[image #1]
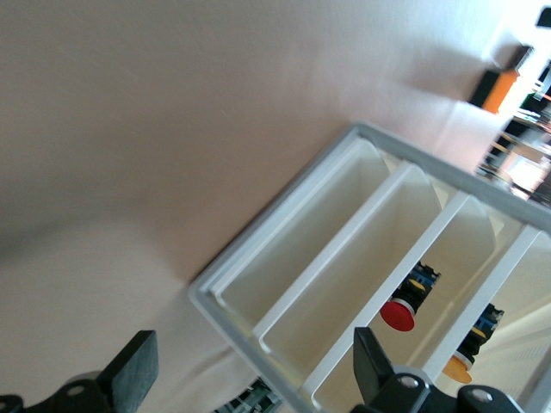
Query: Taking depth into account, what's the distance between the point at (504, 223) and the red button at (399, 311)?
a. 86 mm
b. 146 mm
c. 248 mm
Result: b
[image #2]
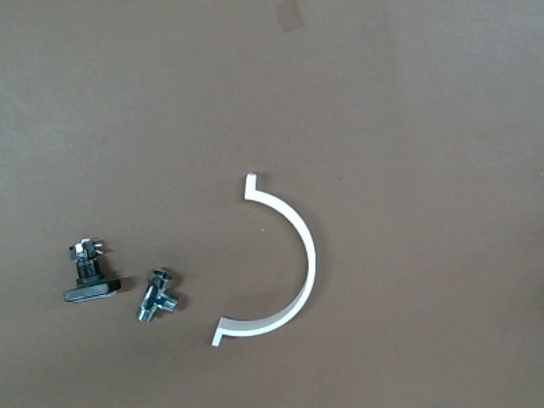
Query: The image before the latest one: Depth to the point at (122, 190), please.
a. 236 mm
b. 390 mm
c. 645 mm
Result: a
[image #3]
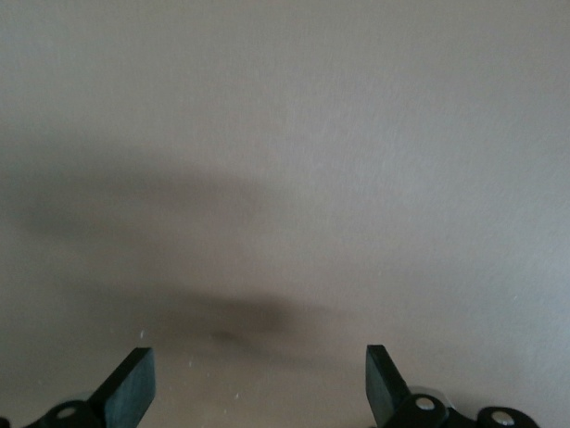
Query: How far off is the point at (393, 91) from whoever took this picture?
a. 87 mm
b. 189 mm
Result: b
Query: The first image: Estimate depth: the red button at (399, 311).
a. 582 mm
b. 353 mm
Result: b
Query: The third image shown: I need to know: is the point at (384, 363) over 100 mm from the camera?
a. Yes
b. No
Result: a
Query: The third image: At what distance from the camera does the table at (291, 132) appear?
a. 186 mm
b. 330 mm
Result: a
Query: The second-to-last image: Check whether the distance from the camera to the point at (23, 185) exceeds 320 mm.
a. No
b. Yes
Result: b
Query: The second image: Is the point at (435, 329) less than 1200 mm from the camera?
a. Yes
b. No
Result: a
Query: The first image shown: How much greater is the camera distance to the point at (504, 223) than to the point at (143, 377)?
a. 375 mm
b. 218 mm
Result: b
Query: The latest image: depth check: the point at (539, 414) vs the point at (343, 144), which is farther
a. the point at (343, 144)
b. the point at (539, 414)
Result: b
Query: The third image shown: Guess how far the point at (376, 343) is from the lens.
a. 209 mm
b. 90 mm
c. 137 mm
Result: a
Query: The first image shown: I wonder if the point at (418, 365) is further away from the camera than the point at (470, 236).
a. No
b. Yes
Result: a
